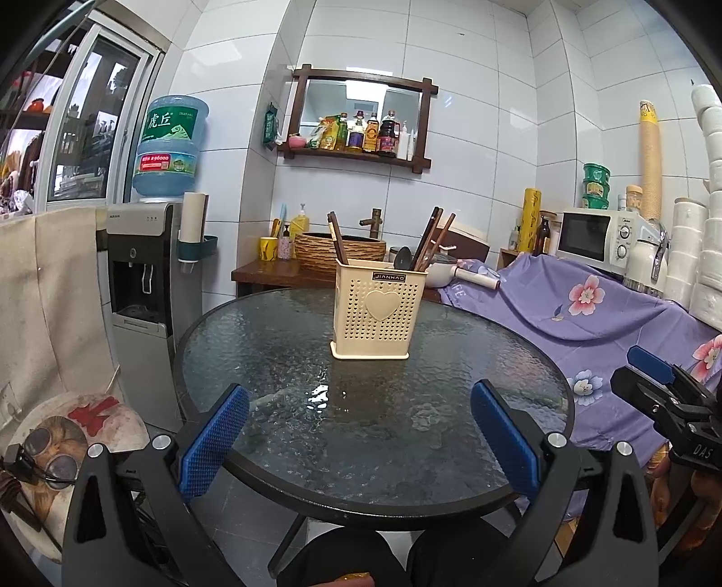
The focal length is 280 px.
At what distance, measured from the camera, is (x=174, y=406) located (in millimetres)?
877

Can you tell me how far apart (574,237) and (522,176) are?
1.957ft

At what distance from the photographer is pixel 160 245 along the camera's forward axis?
707 millimetres

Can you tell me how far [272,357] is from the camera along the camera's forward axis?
427 mm

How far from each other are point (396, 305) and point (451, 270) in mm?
655

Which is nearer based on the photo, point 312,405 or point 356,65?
point 312,405

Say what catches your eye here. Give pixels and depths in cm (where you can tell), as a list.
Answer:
- water dispenser (145,280)
- dark spoon (402,260): 47.3 cm
- cream perforated utensil holder (377,312): 43.7 cm
- purple floral cloth (587,316): 70.1 cm
- woven basin (314,252): 101.3 cm

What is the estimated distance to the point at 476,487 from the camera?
0.214 meters

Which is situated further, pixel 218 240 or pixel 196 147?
pixel 218 240

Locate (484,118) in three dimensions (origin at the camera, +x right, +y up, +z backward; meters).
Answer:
(0.711, 1.058, -1.208)

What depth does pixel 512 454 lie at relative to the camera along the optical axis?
0.070m

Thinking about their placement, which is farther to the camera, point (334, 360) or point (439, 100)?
point (439, 100)

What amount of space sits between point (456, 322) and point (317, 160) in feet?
3.538

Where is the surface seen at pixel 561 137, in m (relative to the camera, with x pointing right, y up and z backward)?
(1.109, 0.917, -1.018)

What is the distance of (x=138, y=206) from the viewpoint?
2.166 feet

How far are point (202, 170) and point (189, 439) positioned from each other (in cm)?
116.7

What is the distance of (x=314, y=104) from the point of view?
1.182 metres

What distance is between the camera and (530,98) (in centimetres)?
114.1
